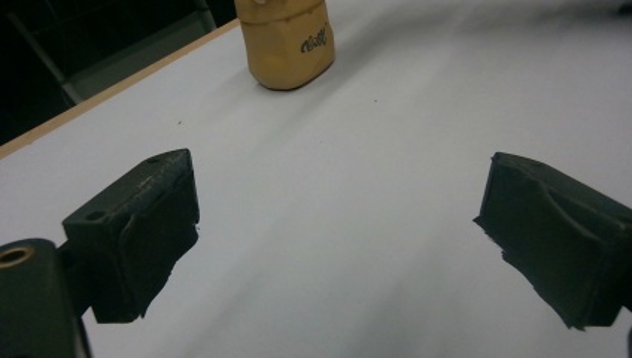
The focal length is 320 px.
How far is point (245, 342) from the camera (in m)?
0.139
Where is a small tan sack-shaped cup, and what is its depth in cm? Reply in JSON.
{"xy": [286, 29], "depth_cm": 25.8}
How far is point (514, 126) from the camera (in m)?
0.202
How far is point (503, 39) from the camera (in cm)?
28.2
